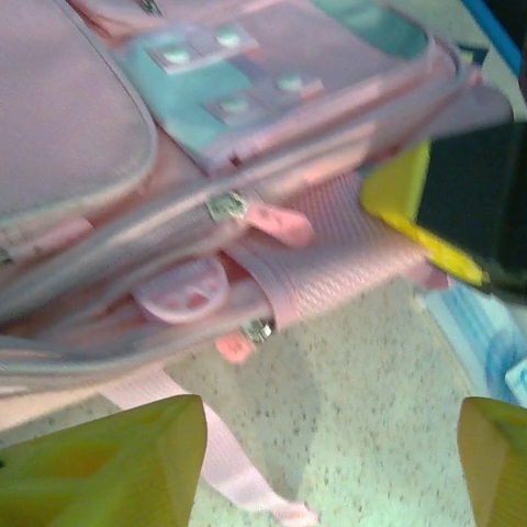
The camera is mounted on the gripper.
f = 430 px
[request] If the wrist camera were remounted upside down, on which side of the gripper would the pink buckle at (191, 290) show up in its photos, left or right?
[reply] Right
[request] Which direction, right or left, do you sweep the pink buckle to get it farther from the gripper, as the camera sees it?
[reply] Left
